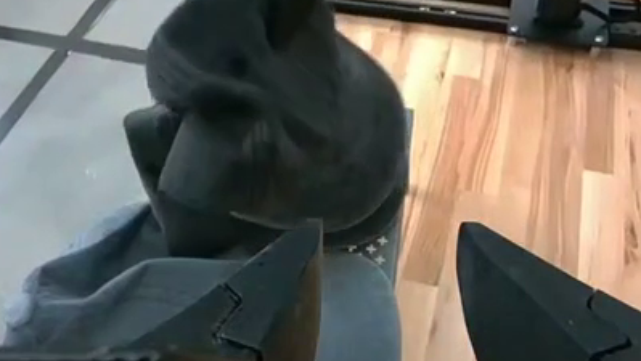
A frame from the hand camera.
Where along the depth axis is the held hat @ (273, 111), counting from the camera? ~28.4 centimeters.
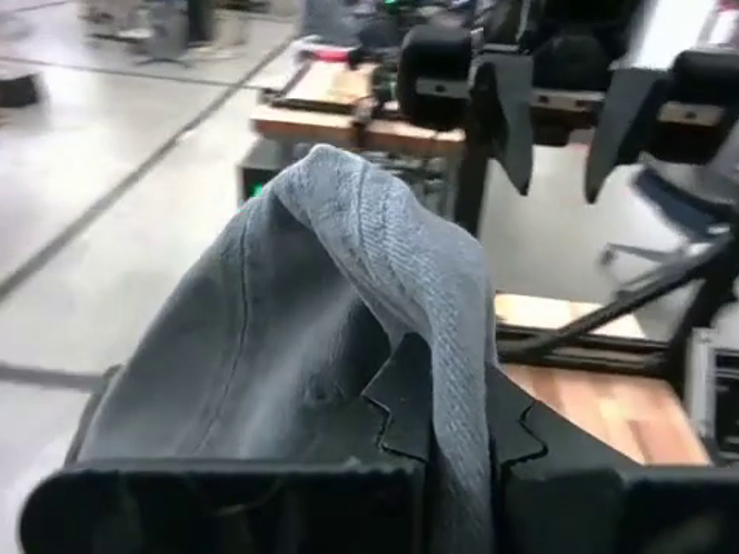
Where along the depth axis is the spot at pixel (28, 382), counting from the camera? ~177.3 centimeters.
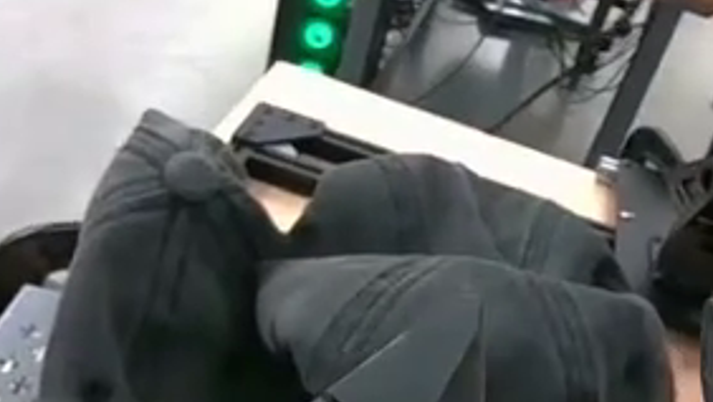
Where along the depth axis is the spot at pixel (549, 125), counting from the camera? ~252.6 centimeters.
